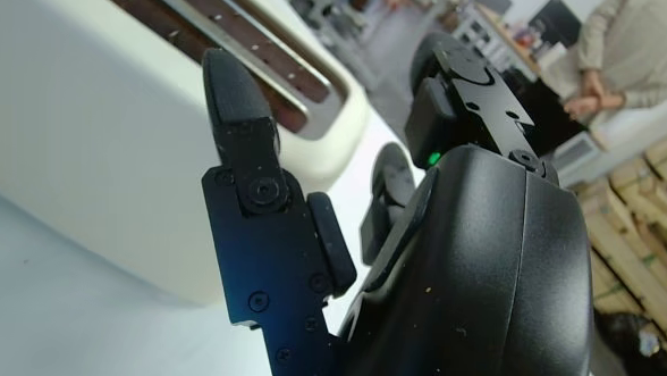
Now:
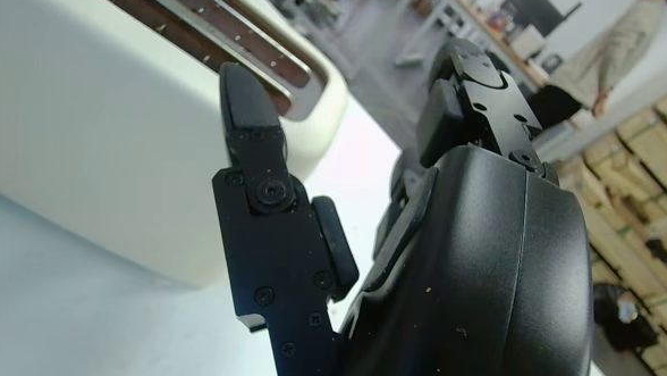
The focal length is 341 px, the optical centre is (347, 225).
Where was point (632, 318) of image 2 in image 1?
[653, 352]
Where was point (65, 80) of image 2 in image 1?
[67, 85]
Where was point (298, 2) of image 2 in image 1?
[325, 13]
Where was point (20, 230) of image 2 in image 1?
[21, 235]
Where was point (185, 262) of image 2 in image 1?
[186, 280]
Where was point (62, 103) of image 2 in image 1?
[65, 110]
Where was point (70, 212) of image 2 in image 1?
[72, 221]
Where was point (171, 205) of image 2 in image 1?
[174, 220]
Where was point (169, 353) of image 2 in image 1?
[163, 375]
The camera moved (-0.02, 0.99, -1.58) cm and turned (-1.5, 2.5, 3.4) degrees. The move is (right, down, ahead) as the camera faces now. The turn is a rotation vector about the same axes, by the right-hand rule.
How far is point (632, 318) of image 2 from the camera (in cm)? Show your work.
Same point in image 1: (653, 352)
Lens distortion: small
With the camera's turn undone = (653, 352) rotated by (1.5, -2.5, -3.4) degrees = (631, 320)
Shift in y = 320 - 318 = 2 px, too small to triangulate
Depth by eye ≈ 209.4 cm
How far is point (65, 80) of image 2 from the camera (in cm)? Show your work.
Same point in image 1: (67, 85)
Lens distortion: small
With the camera's turn undone = (67, 85) rotated by (1.5, -2.5, -3.4) degrees = (29, 87)
Shift in x = 29 - 65 = -36 px
Pixels from centre = 29 - 347 = -318 px
Depth = (focal length · move right - pixels from centre · move ahead) / shift = (341 · (-0.02) - (-318) · (-1.58)) / (-36) = (-6.82 - 502.44) / (-36) = -509.26 / (-36) = 14.1 cm
